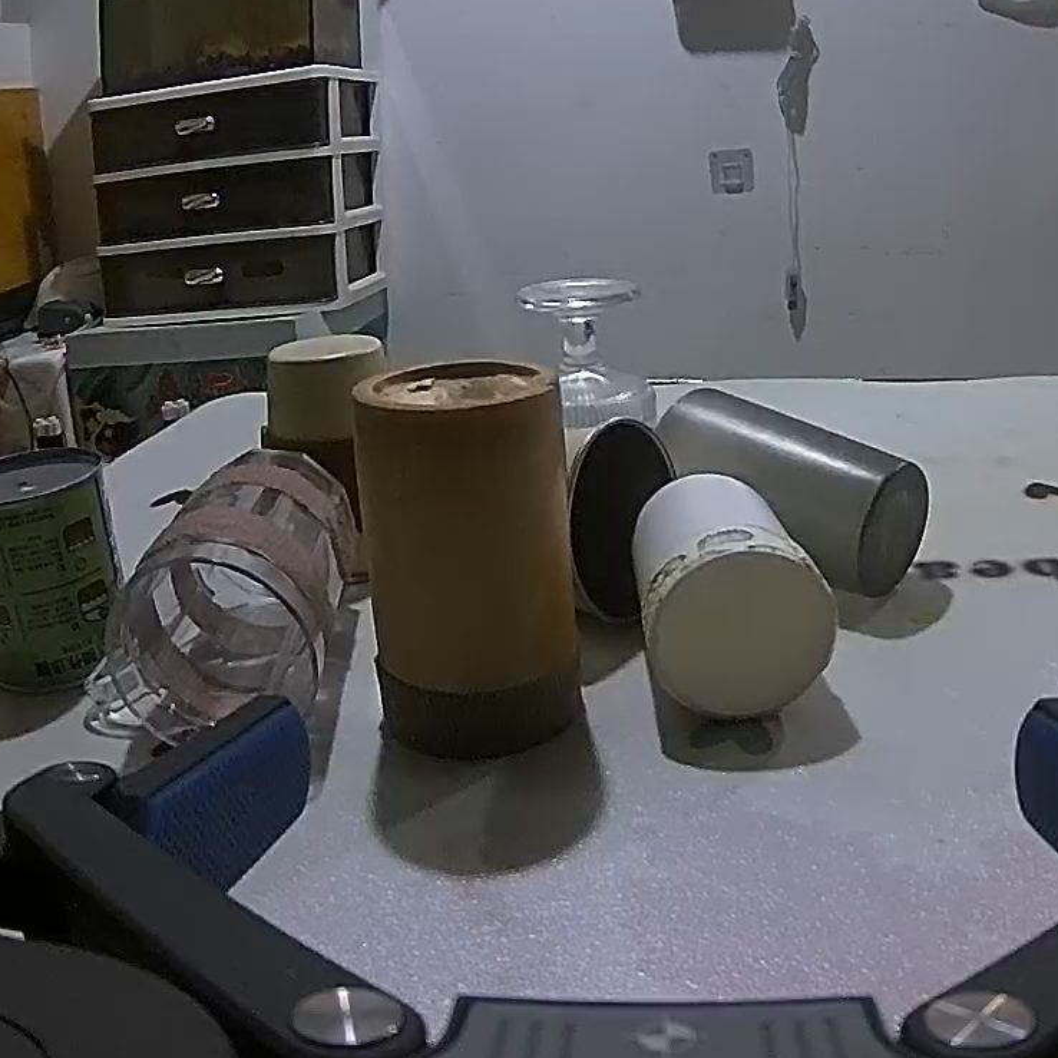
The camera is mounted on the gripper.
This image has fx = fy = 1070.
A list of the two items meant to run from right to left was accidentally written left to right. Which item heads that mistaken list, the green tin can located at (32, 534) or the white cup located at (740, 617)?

The green tin can.

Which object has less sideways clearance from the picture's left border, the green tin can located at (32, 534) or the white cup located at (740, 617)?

The green tin can.

